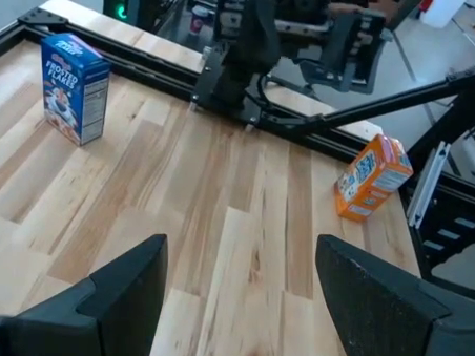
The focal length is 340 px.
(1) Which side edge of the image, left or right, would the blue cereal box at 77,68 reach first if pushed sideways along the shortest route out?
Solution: Left
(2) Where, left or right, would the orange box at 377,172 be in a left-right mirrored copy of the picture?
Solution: Left
